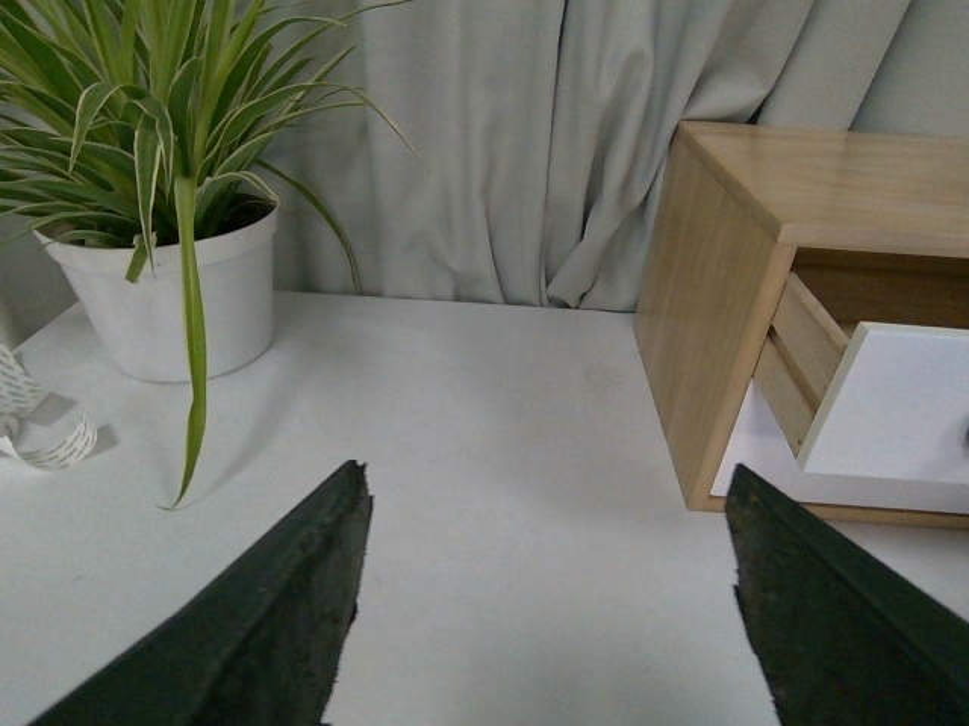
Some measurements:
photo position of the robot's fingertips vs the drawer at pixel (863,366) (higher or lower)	Lower.
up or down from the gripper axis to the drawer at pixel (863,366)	Down.
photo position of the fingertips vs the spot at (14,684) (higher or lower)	Higher.
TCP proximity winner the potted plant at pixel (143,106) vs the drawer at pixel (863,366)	The drawer.
